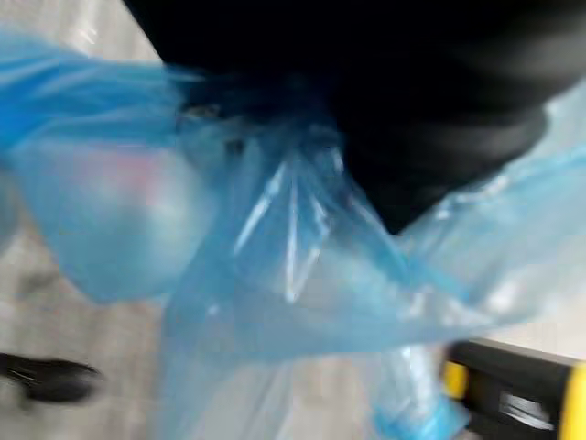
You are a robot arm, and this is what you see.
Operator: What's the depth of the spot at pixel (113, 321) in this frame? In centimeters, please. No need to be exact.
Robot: Around 52 centimeters.
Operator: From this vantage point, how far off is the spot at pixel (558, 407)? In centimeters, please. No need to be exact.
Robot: Around 79 centimeters.
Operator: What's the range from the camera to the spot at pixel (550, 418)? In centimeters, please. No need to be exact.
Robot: I'd estimate 80 centimeters.
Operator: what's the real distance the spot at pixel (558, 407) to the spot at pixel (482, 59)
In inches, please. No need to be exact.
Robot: Best guess: 44 inches.
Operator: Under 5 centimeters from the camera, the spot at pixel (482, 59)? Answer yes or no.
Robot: no
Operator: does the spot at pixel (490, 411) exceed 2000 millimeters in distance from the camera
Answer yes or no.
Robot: no
